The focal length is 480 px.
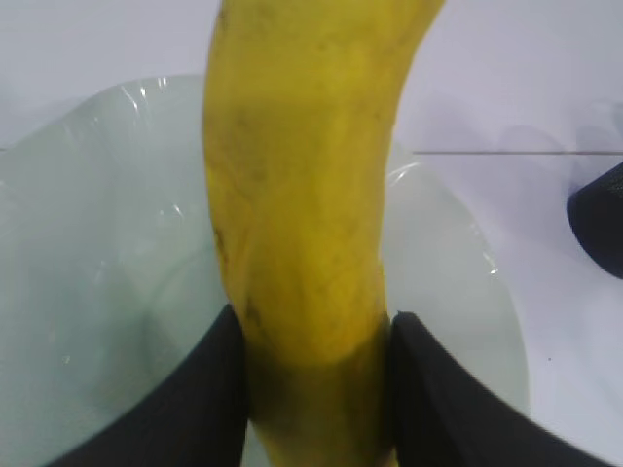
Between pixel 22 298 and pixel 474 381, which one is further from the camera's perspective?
pixel 22 298

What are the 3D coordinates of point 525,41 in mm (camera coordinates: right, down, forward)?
(215, -178, 487)

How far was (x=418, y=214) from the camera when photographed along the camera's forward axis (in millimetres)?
241

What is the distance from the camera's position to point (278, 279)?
8.6 centimetres

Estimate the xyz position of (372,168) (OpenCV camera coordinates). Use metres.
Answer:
(0.011, -0.009, 0.088)

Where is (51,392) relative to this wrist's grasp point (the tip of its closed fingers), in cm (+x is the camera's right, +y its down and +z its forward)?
(-9.1, 2.8, 4.3)

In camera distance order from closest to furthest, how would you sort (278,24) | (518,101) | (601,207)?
(278,24) < (601,207) < (518,101)

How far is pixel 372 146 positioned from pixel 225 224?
31 mm

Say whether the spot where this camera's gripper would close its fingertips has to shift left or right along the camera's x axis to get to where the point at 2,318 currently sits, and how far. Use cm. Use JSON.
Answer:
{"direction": "left", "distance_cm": 10.2}

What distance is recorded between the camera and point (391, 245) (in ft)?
0.807

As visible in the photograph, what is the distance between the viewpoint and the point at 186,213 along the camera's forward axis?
0.236m

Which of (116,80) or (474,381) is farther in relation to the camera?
(116,80)

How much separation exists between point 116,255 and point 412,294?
140 millimetres

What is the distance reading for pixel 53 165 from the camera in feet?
0.617

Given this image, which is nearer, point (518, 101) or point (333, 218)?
point (333, 218)

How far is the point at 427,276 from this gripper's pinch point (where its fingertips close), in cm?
12.7

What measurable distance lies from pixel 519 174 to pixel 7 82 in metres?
0.337

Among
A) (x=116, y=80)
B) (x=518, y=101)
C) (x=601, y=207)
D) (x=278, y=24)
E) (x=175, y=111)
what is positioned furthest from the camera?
(x=518, y=101)

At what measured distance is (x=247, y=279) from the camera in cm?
9.0

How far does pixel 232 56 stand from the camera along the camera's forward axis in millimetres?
80

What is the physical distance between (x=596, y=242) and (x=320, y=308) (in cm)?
32.4

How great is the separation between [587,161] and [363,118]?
15.87 inches

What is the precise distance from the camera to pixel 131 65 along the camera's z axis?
0.278m

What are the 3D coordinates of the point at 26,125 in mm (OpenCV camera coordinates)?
(-138, -45, 234)

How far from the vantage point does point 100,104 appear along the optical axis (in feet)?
0.655

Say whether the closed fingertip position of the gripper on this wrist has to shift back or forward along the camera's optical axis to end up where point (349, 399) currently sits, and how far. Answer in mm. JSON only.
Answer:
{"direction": "back", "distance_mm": 25}

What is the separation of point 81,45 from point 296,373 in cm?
25.5
